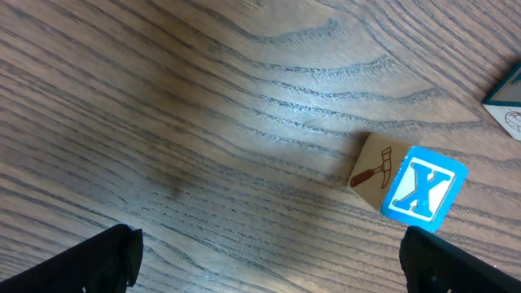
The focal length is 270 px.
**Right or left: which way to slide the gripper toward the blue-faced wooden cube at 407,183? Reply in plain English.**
Hmm, right.

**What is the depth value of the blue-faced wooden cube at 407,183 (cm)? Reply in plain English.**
Close to 10.5 centimeters.

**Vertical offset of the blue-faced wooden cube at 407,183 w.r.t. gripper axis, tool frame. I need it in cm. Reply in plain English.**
Nudge it 1.3 centimeters up.

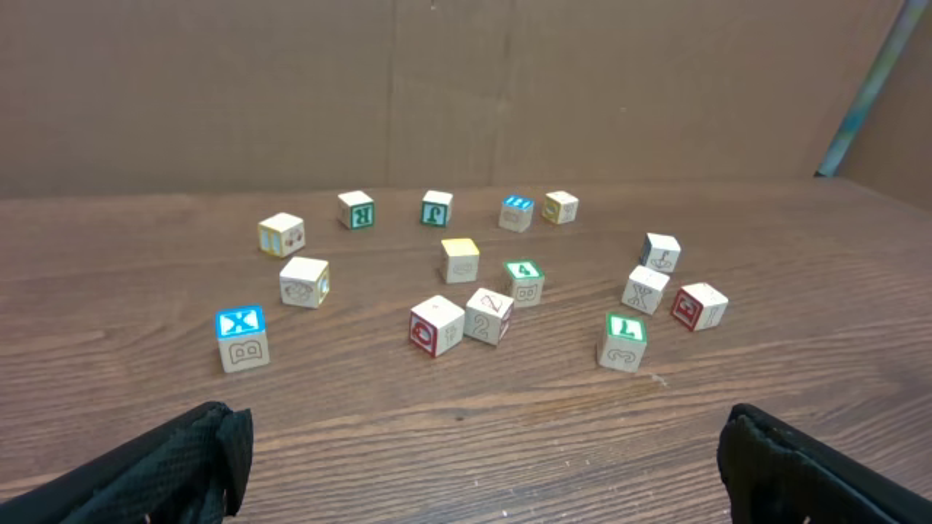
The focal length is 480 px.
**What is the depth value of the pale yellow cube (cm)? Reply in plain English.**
Close to 43.5 centimeters.

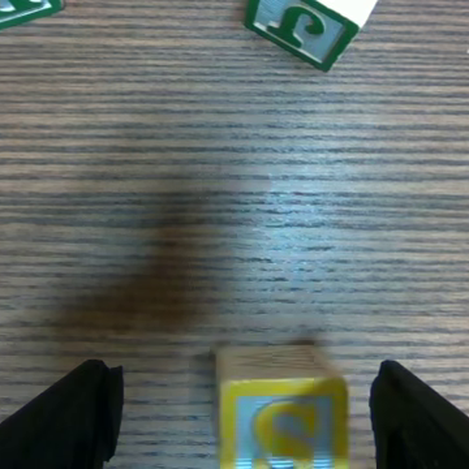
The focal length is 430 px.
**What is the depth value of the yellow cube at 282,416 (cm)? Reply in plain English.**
Close to 9.5 centimeters.

